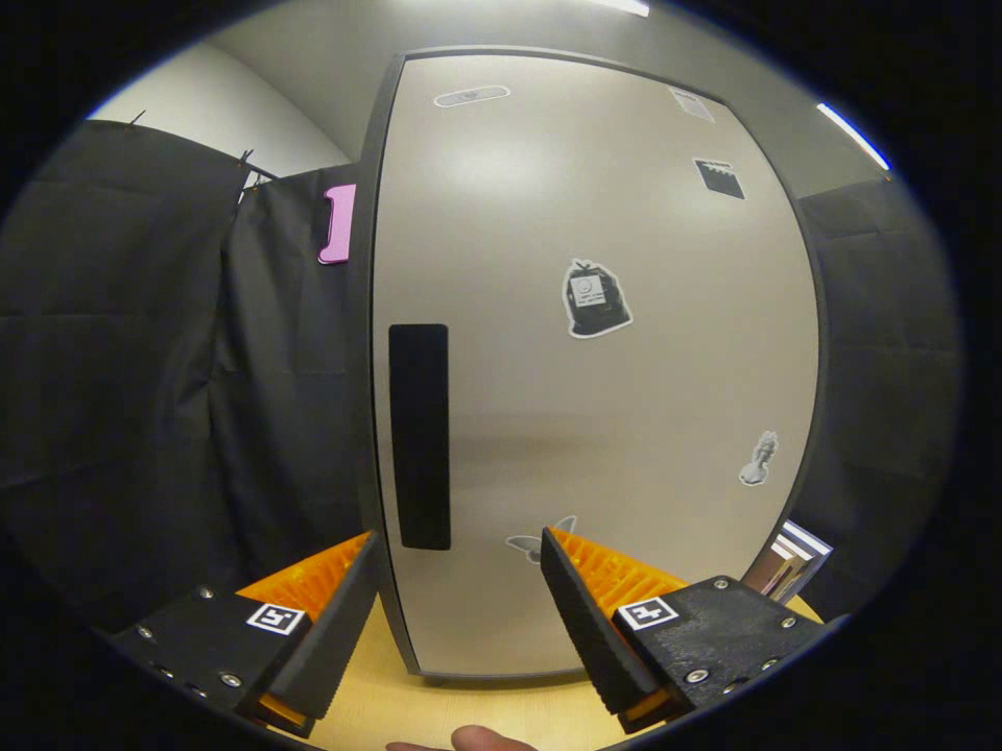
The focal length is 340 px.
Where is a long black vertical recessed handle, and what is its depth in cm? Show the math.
Position in the image: (420, 436)
Opposite edges: (392, 437), (449, 436)
Span in the image = sqrt((449 - 392)**2 + (437 - 436)**2) = 57 px
Real span ~ 3.4 cm
Distance from the camera = focal length * real span / span in the image = 340 * 3.4 / 57 = 20.3 cm
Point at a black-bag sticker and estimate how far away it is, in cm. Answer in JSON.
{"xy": [595, 300], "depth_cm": 18.5}
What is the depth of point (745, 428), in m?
0.186
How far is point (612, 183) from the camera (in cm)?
17.2
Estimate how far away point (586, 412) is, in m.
0.194
